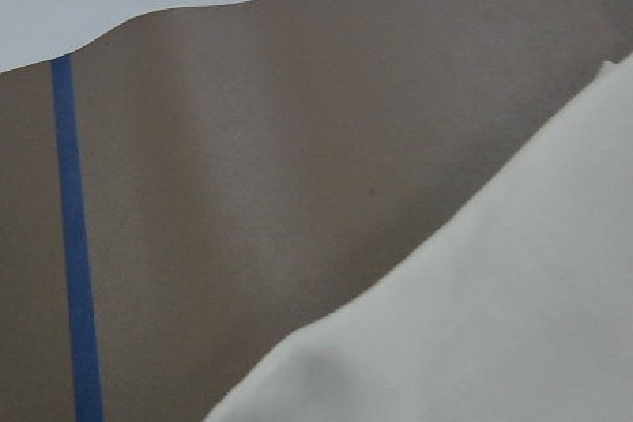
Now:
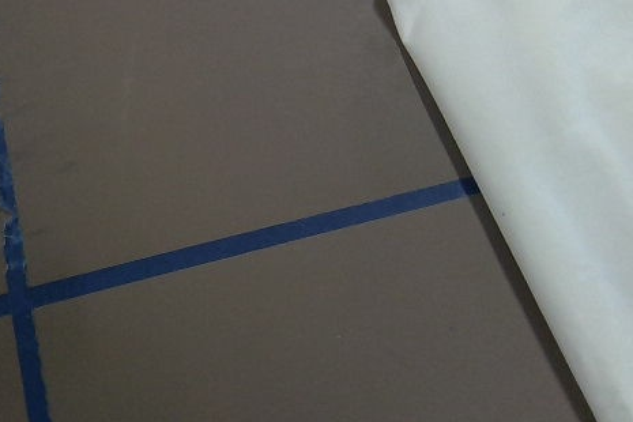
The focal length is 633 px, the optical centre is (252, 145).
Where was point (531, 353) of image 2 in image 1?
out of view
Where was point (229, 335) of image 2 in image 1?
out of view
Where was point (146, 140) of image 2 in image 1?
out of view
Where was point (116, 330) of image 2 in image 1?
out of view
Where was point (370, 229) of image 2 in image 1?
out of view
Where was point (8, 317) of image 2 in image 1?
out of view
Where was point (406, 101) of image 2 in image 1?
out of view
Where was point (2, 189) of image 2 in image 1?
out of view
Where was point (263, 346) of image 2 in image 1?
out of view
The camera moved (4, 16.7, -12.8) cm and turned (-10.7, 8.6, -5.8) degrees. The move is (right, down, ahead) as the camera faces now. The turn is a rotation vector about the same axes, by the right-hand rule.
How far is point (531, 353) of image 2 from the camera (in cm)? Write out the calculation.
Match in image 1: out of view, so can't triangulate
Estimated depth: about 31.8 cm
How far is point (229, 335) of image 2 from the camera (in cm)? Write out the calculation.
Match in image 1: out of view, so can't triangulate
Estimated depth: about 30.5 cm
